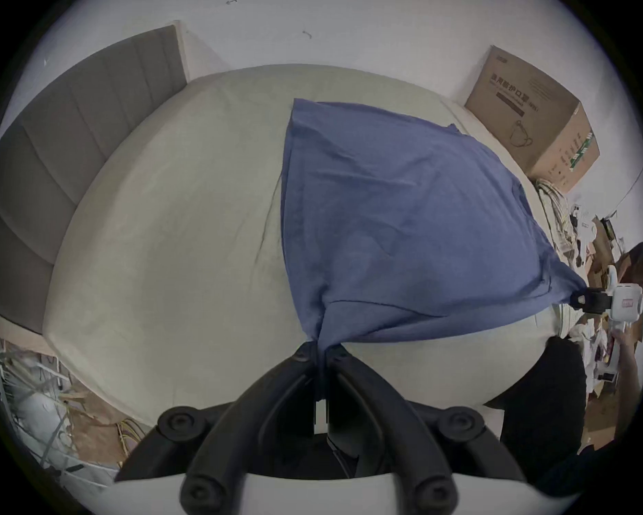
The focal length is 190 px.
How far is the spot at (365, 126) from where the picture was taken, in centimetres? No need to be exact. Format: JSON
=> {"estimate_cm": 34}
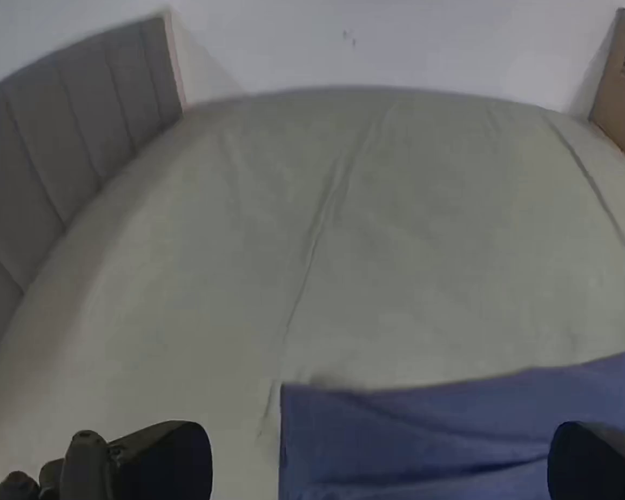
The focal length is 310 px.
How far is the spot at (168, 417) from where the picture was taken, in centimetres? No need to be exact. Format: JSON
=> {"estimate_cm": 25}
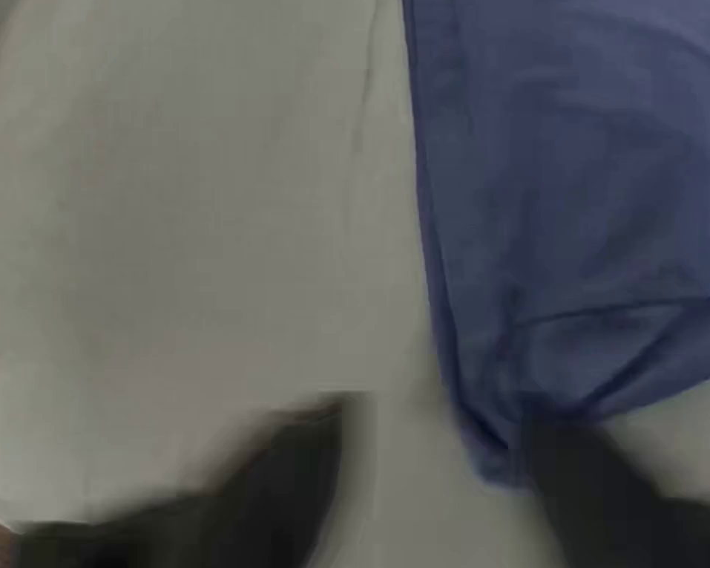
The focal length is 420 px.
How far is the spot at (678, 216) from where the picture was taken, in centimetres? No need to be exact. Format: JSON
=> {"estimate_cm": 13}
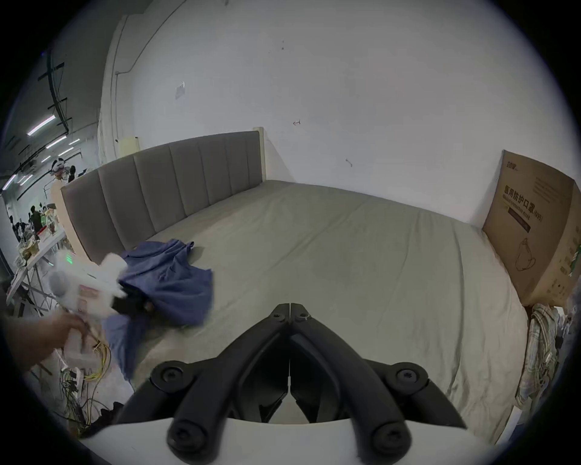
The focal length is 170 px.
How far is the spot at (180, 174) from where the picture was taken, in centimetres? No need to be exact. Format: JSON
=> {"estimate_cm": 64}
